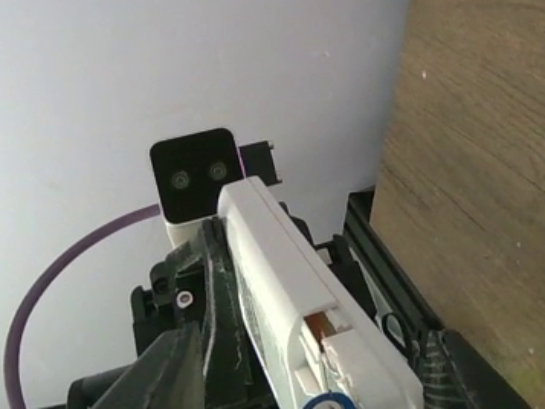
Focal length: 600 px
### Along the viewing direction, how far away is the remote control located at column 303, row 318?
12.9 cm

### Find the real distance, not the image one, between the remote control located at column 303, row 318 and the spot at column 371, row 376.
2.5 cm

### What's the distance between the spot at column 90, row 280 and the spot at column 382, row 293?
33.9 cm

